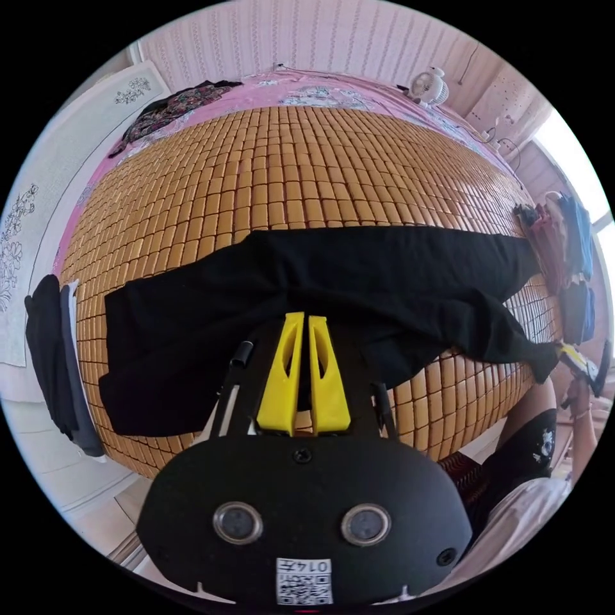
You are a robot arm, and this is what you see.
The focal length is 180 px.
foreground pick, the surface at (232, 234) vs the surface at (173, 325): the surface at (173, 325)
the surface at (437, 432) camera depth: 172 millimeters
the surface at (215, 220) distance from viewpoint: 210 millimeters
the surface at (343, 171) compared to the surface at (352, 279), nearer: the surface at (352, 279)
3D distance between the surface at (247, 261) and the surface at (232, 234): 53 millimeters
